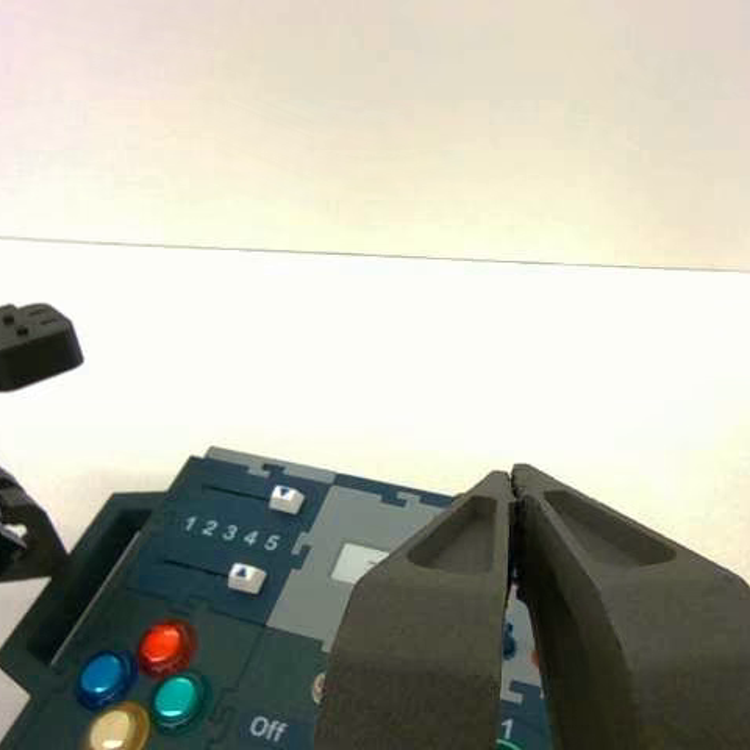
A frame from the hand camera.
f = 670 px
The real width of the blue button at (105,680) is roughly 3 centimetres.
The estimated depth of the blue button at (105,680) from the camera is 36 centimetres.
